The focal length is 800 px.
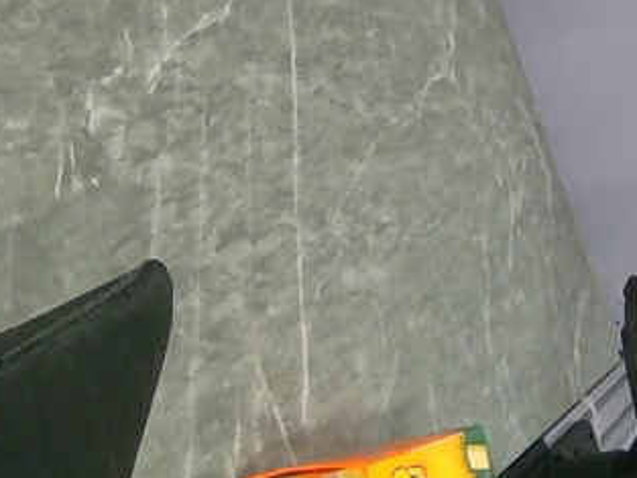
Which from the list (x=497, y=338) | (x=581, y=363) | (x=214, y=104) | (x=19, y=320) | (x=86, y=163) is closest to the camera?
(x=19, y=320)

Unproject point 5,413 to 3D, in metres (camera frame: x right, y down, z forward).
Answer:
(-0.036, 0.020, 0.099)

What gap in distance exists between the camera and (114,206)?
40.0 centimetres

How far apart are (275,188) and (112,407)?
36.7cm

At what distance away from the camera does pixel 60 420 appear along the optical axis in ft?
0.370

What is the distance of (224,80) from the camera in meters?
0.484

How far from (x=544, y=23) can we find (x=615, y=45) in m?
0.087

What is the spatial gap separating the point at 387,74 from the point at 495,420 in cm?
28.4

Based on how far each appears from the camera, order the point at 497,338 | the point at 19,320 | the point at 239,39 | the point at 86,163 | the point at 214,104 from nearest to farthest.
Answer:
the point at 19,320, the point at 86,163, the point at 214,104, the point at 239,39, the point at 497,338

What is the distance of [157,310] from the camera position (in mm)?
150

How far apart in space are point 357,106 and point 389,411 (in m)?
0.220

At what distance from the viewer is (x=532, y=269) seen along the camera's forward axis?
0.733 m

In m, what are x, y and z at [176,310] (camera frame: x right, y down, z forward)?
(-0.069, 0.035, 0.411)

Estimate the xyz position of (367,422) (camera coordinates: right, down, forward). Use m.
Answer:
(0.031, 0.112, 0.496)

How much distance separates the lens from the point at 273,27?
1.754 feet

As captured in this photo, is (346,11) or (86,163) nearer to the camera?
(86,163)

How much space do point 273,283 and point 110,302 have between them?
0.339 meters

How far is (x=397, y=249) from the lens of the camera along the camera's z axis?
1.876 ft

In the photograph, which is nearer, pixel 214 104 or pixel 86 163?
pixel 86 163

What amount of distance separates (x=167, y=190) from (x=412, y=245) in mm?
219

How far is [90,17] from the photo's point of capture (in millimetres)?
420

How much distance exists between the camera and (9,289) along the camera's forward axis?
350 millimetres

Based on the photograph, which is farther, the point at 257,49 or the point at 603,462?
the point at 603,462
